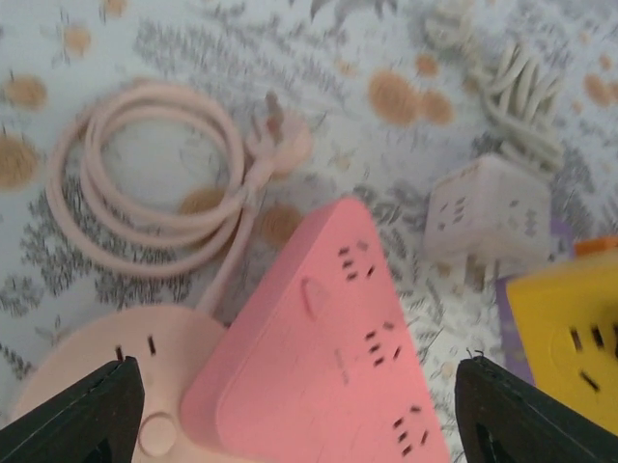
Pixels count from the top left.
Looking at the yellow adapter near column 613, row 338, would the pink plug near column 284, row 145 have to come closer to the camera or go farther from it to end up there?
Closer
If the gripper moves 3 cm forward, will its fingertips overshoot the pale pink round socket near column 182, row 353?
Nope
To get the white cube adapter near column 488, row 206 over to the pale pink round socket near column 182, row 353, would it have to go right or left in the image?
Left
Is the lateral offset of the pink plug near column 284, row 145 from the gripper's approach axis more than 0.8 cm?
Yep
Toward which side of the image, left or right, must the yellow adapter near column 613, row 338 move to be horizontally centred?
Left
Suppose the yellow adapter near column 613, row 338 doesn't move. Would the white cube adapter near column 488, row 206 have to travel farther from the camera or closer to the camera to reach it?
Closer
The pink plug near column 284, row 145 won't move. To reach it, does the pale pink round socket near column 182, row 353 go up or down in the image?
Up
